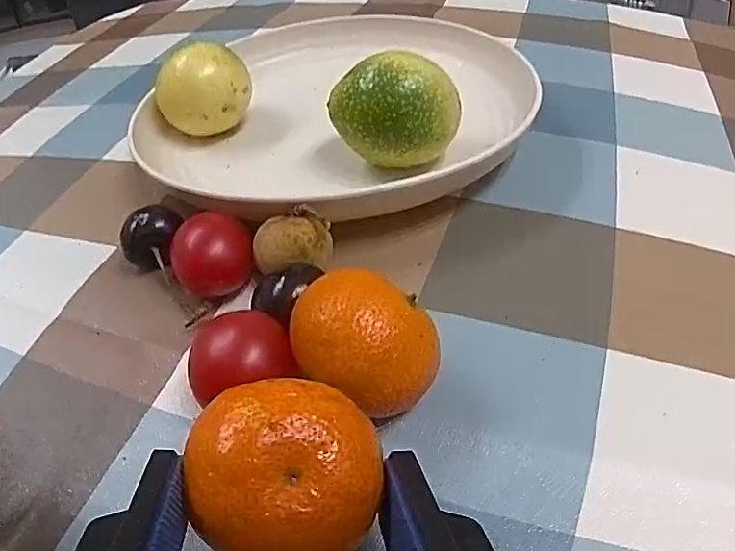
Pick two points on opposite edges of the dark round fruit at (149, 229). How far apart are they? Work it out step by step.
Physical size: about 2.6 cm
Edges: (135, 267), (159, 205)
Size in pixels = sqrt((159 - 135)^2 + (267 - 205)^2) = 66 px
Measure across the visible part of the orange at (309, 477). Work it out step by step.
Physical size: about 3.8 cm
Edges: (184, 477), (382, 477)
Size in pixels = 382 - 184 = 198 px
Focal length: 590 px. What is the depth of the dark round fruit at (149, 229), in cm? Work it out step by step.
Distance = focal length * physical size / size in pixels = 590 * 2.6 / 66 = 23.2 cm
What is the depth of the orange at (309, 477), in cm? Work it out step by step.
Distance = focal length * physical size / size in pixels = 590 * 3.8 / 198 = 11.3 cm
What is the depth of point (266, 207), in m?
0.20
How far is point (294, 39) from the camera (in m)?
0.33
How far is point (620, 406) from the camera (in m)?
0.15
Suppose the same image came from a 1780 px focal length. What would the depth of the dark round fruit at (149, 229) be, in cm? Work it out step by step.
Distance = focal length * physical size / size in pixels = 1780 * 2.6 / 66 = 70.1 cm
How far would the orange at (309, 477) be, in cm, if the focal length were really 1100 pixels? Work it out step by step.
Distance = focal length * physical size / size in pixels = 1100 * 3.8 / 198 = 21.1 cm
